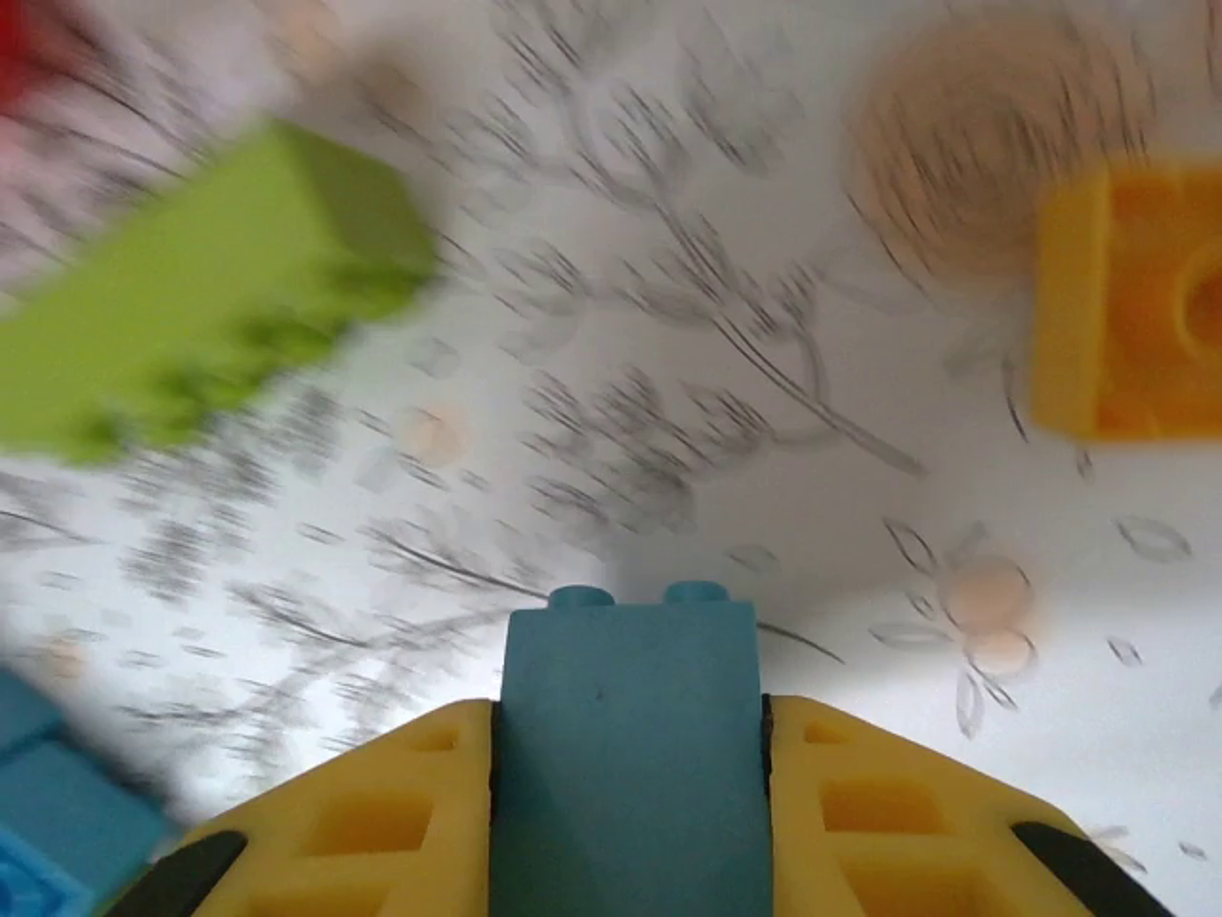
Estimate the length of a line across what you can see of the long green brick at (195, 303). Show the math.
Actual size ≈ 3.3 cm
Edge pixels: (137, 208), (251, 396)
Size in the image = √((251 - 137)² + (396 - 208)²) = 220 px
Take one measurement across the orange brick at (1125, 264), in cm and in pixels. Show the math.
Actual size ≈ 3.1 cm
Edge pixels: (1125, 161), (1125, 442)
Size in the image = 442 - 161 = 281 px
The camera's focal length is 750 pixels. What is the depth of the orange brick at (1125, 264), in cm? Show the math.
Depth = focal length · actual size / size in the image = 750 · 3.1 / 281 = 8.3 cm
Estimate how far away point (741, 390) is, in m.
0.115
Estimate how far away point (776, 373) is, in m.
0.114
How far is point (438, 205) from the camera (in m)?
0.119
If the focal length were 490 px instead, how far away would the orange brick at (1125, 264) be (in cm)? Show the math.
Depth = focal length · actual size / size in the image = 490 · 3.1 / 281 = 5.4 cm
